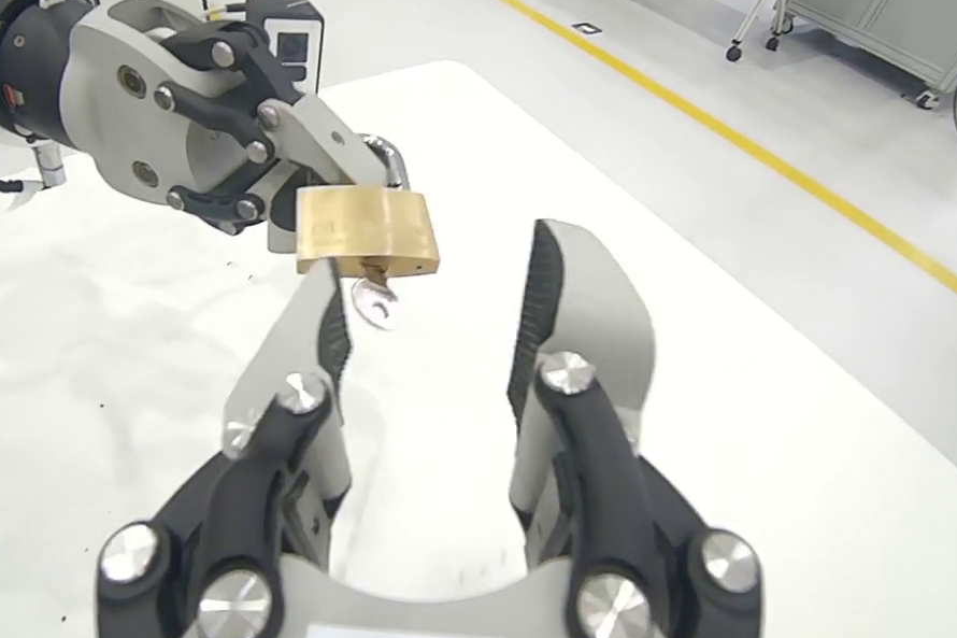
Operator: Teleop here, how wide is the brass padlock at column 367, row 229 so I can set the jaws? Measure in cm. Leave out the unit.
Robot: 3.3
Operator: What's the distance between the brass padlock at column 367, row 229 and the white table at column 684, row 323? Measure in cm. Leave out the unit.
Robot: 31.2
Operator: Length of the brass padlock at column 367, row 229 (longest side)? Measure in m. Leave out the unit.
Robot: 0.048
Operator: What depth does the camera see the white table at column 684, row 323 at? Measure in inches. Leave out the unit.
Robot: 15.3
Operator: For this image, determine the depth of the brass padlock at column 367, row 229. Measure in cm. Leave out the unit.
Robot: 17.4
